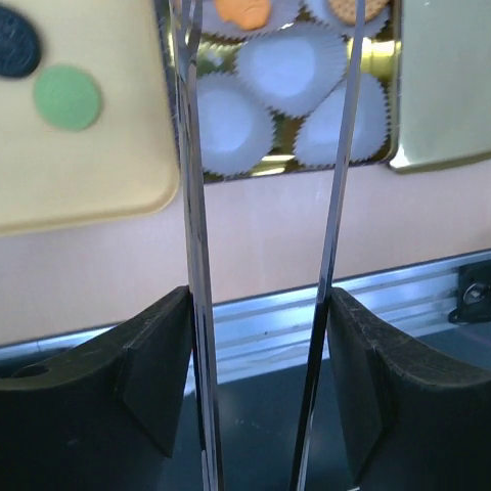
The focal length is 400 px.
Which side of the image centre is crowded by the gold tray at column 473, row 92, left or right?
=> right
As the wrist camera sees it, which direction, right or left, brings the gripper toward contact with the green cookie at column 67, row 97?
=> left
